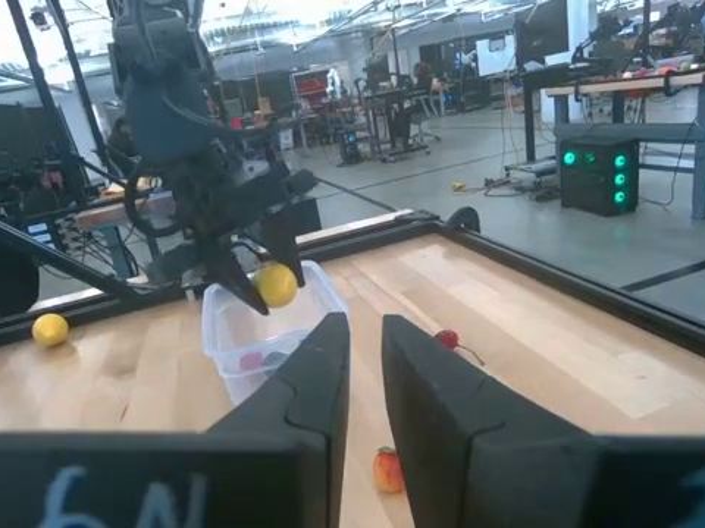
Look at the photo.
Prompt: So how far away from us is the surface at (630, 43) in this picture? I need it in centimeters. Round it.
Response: 312

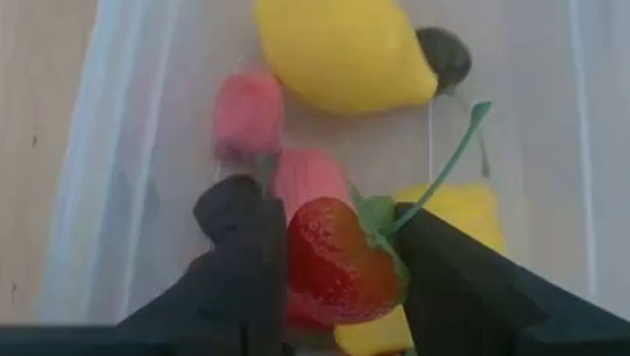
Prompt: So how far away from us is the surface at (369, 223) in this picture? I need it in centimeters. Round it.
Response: 10

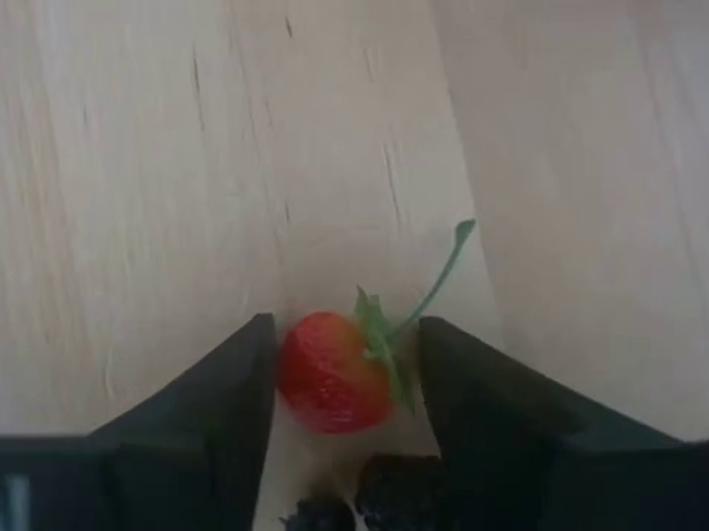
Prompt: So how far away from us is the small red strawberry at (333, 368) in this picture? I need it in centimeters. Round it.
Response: 9

